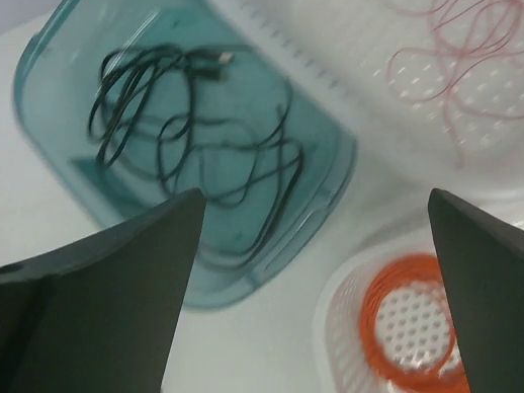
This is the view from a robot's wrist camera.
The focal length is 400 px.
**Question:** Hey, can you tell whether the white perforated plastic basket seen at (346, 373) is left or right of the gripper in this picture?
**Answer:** right

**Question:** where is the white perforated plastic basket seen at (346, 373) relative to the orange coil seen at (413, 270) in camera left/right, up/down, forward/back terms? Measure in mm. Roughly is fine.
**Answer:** 68 to the left, then 73 down, then 46 back

